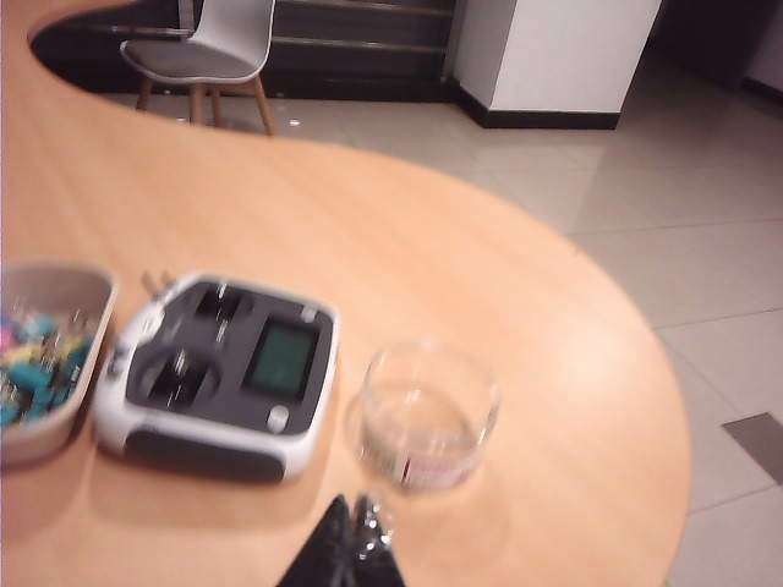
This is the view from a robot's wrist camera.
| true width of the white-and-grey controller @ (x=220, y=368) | 14.7 cm |
